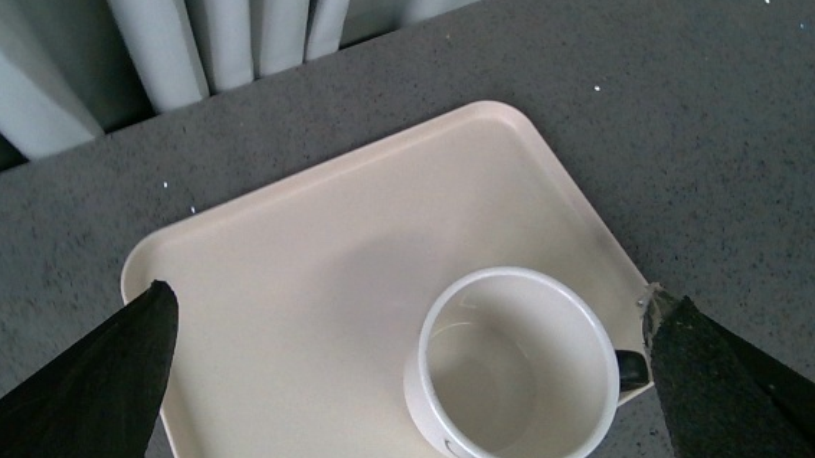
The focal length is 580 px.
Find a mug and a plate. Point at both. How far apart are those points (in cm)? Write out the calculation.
Mug: pixel (513, 370), depth ≈ 34.7 cm
Plate: pixel (327, 264), depth ≈ 37.6 cm
Gap across the image ≈ 12.9 cm
Depth gap = 37.6 − 34.7 = 2.9 cm
Total distance = √(gap across the image² + depth gap²) = √(12.9² + 2.9²) = 13.2 cm
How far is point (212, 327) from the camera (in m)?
0.35
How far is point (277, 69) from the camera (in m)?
0.45
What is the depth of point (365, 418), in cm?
33.1
